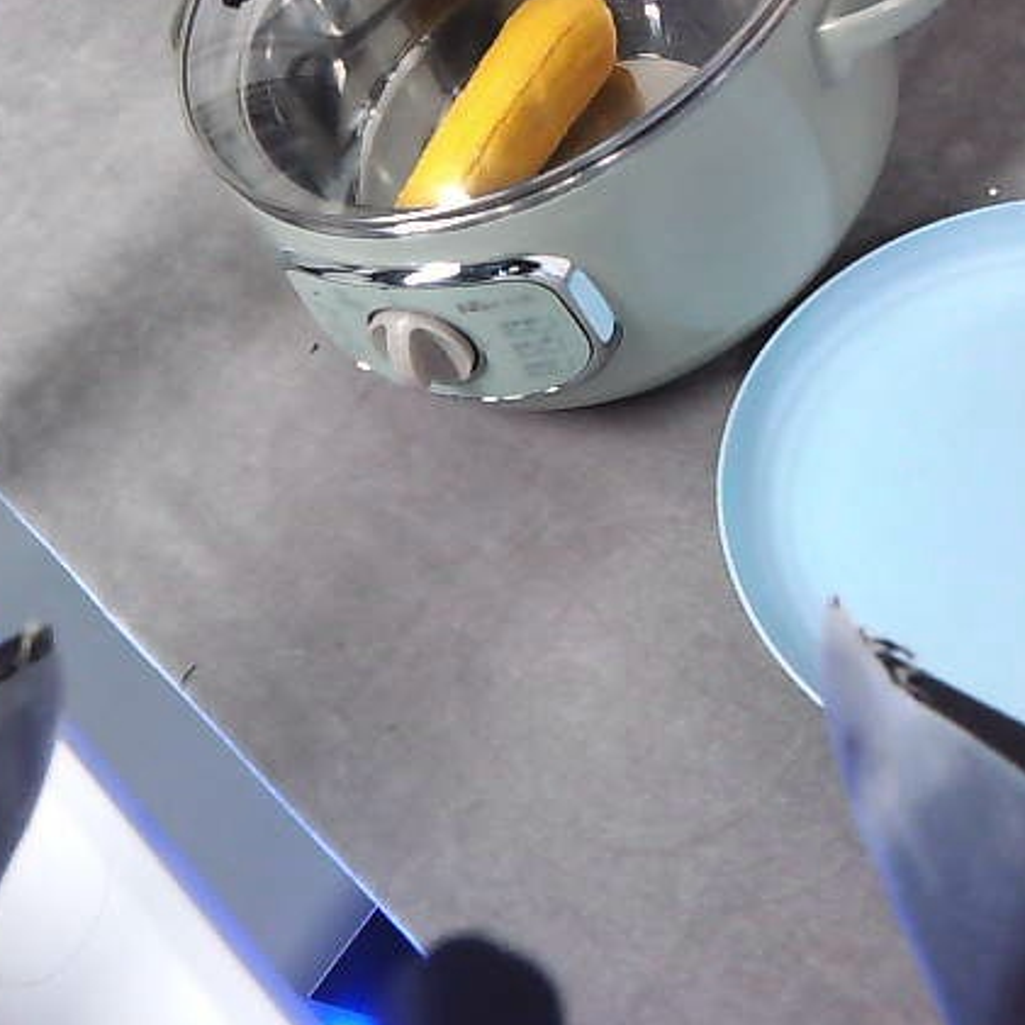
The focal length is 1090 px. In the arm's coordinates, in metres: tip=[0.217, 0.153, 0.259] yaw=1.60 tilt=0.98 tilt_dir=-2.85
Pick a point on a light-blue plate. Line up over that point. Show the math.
Light-blue plate: at (970, 434)
Going straight down, the gripper lands at: (747, 948)
Error right in the image ≈ 0.097 m
Error up in the image ≈ 0.150 m
Image right, in the arm's axes = (cos(yaw), sin(yaw)) = (cos(1.60), sin(1.60)) = (-0.029, 1.000)
Image up, in the arm's axes = (-sin(yaw), cos(yaw)) = (-1.000, -0.029)
Move = error right × image right + error up × image up = 0.097 × (-0.029, 1.000) + 0.150 × (-1.000, -0.029) = (-0.153, 0.093) m
New position = tip + move = (0.217, 0.153) + (-0.153, 0.093) = (0.064, 0.246) m
Distance to move = √((-0.153)² + 0.093²) = 0.179 m
Lined up before the move (within 0.02 m)? 0.179 ≥ 0.02, so no
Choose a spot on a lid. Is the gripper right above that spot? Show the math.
Lid: at (320, 83)
Going straight down, the gripper lands at: (747, 948)
Error right in the image ≈ -0.111 m
Error up in the image ≈ 0.310 m
Image right, in the arm's axes = (cos(yaw), sin(yaw)) = (cos(1.60), sin(1.60)) = (-0.029, 1.000)
Image up, in the arm's axes = (-sin(yaw), cos(yaw)) = (-1.000, -0.029)
Move = error right × image right + error up × image up = -0.111 × (-0.029, 1.000) + 0.310 × (-1.000, -0.029) = (-0.307, -0.120) m
New position = tip + move = (0.217, 0.153) + (-0.307, -0.120) = (-0.090, 0.033) m
Distance to move = √((-0.307)² + (-0.120)²) = 0.330 m
Lined up (within 0.02 m)? 0.330 ≥ 0.02, so no
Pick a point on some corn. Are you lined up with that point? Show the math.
Corn: at (546, 64)
Going straight down, the gripper lands at: (747, 948)
Error right in the image ≈ -0.019 m
Error up in the image ≈ 0.290 m
Image right, in the arm's axes = (cos(yaw), sin(yaw)) = (cos(1.60), sin(1.60)) = (-0.029, 1.000)
Image up, in the arm's axes = (-sin(yaw), cos(yaw)) = (-1.000, -0.029)
Move = error right × image right + error up × image up = -0.019 × (-0.029, 1.000) + 0.290 × (-1.000, -0.029) = (-0.289, -0.027) m
New position = tip + move = (0.217, 0.153) + (-0.289, -0.027) = (-0.072, 0.126) m
Distance to move = √((-0.289)² + (-0.027)²) = 0.290 m
Lined up (within 0.02 m)? 0.290 ≥ 0.02, so no
